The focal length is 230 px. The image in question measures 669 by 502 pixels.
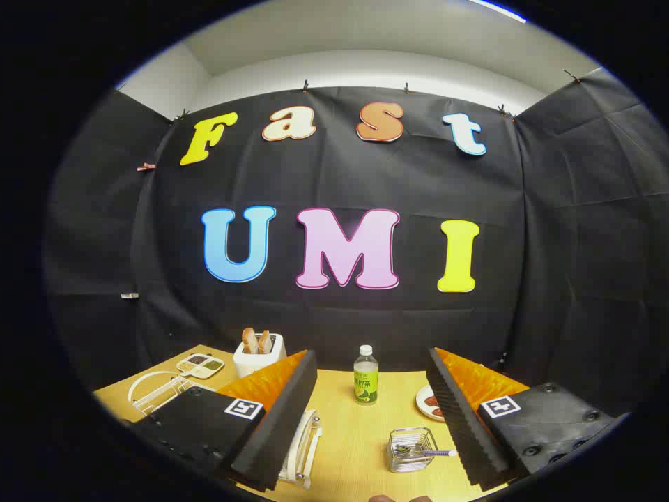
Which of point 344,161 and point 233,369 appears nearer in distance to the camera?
point 233,369

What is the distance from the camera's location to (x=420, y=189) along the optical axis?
75.2 cm

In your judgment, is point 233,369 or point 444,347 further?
point 444,347

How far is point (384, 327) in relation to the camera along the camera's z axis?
727 mm

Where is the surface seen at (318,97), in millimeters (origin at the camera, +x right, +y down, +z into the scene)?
(-116, -784, 795)

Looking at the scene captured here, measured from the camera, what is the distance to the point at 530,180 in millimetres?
678

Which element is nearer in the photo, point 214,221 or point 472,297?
point 472,297

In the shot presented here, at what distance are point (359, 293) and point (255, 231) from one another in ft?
1.454

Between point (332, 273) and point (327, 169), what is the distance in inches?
16.72

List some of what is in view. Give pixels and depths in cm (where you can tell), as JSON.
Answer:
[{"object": "white toaster", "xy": [258, 357], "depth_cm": 47.5}, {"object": "white wire ring stand", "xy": [154, 391]}, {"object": "wooden tabletop", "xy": [356, 432]}, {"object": "small divided tray", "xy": [200, 364], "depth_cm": 59.4}, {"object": "small wire basket", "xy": [411, 450]}, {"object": "white dish rack", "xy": [303, 447]}]

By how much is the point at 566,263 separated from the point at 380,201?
0.771 metres

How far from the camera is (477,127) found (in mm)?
734

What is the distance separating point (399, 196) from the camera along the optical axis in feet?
2.476

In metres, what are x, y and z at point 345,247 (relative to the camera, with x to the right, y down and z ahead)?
(0.037, -0.015, 0.751)

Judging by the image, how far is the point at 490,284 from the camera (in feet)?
2.351

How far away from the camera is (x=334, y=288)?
0.748m

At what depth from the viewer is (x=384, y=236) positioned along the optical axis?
746mm

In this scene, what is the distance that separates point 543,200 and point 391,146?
688 mm
